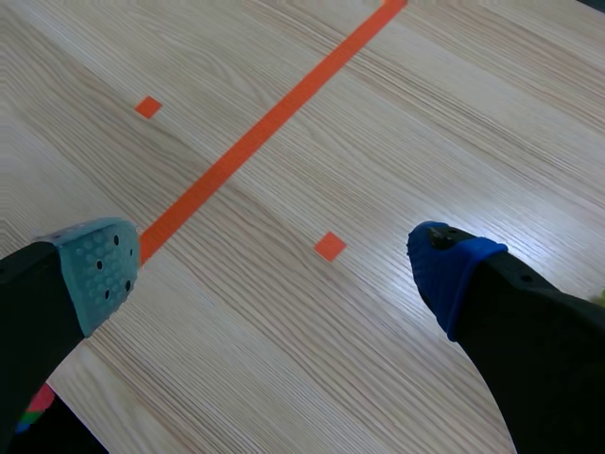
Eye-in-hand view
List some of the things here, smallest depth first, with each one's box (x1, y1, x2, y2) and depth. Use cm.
orange tape square: [314, 232, 346, 262]; 30.2 cm
orange tape strip: [140, 0, 407, 264]; 31.0 cm
orange tape square: [135, 96, 162, 119]; 35.3 cm

